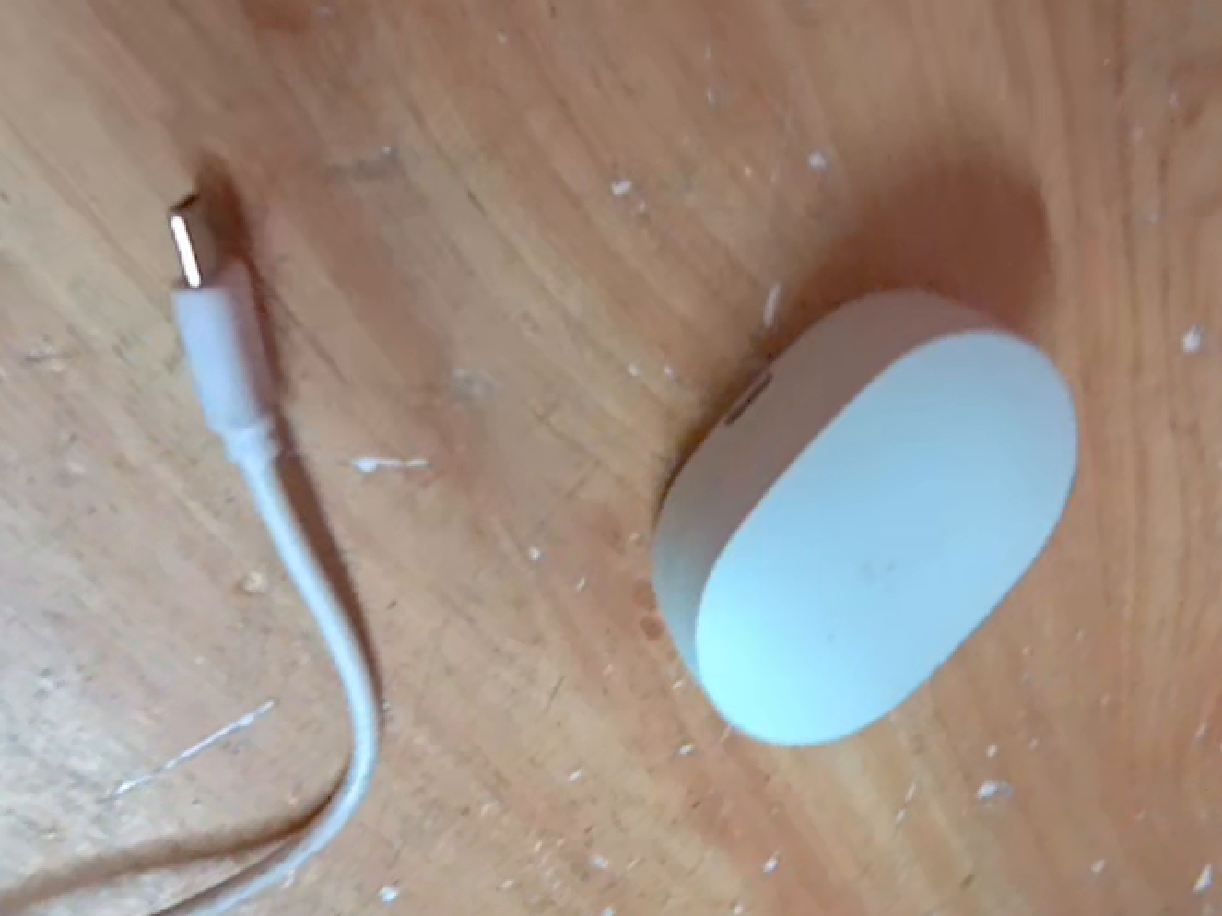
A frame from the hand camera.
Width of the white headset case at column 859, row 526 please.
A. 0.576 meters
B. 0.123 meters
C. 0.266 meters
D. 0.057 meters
D
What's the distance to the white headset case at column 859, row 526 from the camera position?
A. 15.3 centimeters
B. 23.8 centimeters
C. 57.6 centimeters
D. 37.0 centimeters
A
